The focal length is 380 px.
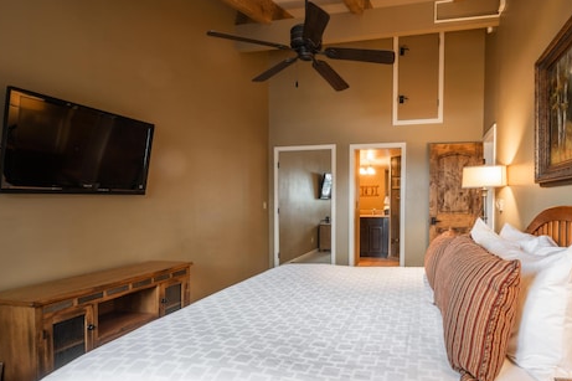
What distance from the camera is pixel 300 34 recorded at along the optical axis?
2.73 metres

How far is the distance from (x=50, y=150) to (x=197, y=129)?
187 cm

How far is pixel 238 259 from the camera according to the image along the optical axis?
5.12 m

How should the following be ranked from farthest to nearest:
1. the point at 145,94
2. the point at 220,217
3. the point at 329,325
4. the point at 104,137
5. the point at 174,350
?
the point at 220,217
the point at 145,94
the point at 104,137
the point at 329,325
the point at 174,350

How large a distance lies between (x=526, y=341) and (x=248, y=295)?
1.50 metres

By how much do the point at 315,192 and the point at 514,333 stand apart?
193 inches

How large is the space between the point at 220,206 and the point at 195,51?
1838 mm

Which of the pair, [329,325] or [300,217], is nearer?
[329,325]

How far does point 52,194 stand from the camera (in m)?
2.75

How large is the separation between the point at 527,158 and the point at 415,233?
2735mm

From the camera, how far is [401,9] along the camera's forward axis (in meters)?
4.12

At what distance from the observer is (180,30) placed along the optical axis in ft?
13.1

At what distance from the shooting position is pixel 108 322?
2.99 m

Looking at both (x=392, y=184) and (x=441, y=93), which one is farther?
(x=392, y=184)

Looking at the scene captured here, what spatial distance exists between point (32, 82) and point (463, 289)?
9.48 ft

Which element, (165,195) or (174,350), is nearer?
(174,350)

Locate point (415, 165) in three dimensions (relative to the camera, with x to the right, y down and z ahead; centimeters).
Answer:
(182, -35, 525)

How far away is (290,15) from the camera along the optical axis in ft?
16.1

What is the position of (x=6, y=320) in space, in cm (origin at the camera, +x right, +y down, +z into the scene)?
(-161, 75, 229)

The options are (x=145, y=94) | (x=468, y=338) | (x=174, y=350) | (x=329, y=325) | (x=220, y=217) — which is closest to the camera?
(x=468, y=338)

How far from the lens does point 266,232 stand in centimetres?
586

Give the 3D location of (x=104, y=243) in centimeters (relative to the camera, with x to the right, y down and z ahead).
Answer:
(-148, 43, 318)

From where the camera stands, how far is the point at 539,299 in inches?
50.0
